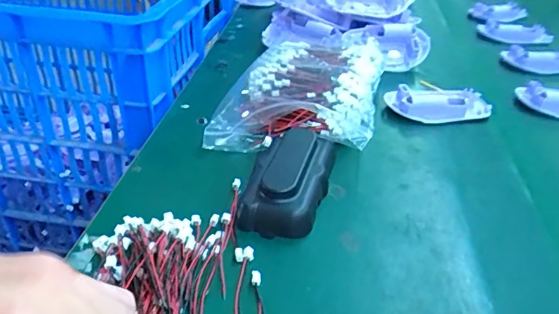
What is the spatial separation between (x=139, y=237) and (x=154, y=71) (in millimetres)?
242

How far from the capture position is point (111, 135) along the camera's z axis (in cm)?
53.3

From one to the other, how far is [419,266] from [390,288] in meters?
0.026

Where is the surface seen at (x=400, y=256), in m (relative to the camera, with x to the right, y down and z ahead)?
(0.075, 0.061, 0.295)

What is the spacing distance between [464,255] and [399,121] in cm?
16.5

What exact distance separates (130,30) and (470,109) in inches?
12.57

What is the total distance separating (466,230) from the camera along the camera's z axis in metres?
0.315

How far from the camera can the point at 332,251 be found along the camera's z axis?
0.299 m

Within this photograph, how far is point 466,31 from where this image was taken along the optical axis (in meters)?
0.642

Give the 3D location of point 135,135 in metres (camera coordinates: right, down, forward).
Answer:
(-0.157, -0.024, 0.525)

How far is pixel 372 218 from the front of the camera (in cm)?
32.4

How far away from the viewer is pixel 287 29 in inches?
22.27

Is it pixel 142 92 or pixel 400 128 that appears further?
pixel 142 92

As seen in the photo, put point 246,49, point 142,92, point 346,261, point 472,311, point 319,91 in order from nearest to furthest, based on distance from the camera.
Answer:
point 472,311 < point 346,261 < point 319,91 < point 142,92 < point 246,49

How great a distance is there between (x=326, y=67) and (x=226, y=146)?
0.114 meters

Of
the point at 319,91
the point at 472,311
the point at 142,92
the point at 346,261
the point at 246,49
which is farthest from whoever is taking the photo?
the point at 246,49

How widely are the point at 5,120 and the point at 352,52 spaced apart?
0.393 metres

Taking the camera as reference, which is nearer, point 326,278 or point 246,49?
point 326,278

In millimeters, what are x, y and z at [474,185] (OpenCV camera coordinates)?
(145, 21, 358)

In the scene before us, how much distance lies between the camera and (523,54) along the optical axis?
53.4cm

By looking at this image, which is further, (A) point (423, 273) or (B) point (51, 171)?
(B) point (51, 171)

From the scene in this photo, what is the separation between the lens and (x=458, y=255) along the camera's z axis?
29.5cm

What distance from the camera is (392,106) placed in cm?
44.3
